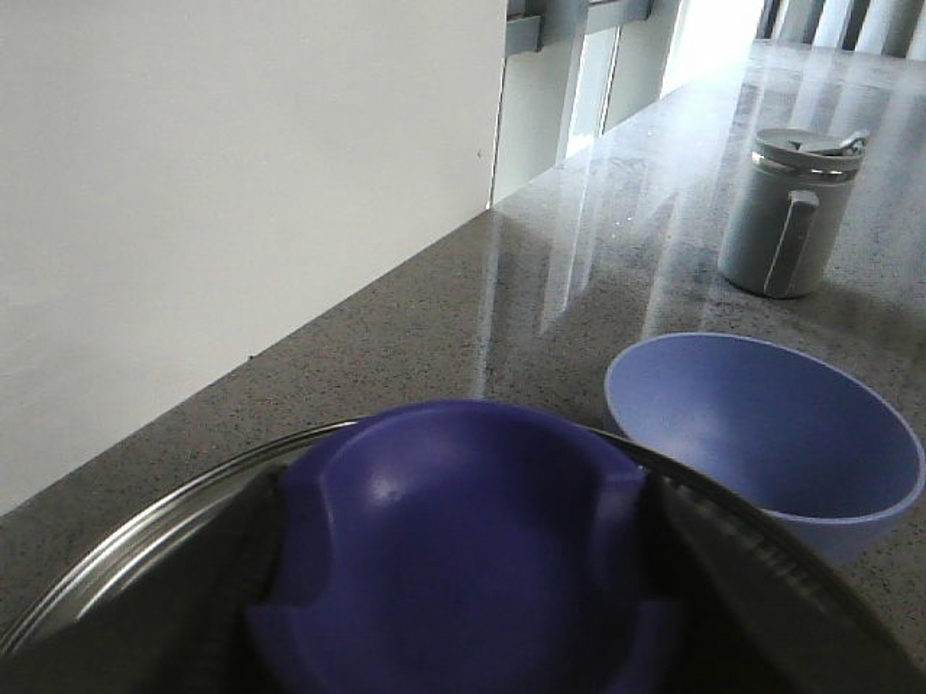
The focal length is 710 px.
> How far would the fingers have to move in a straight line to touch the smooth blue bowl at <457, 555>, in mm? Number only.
8
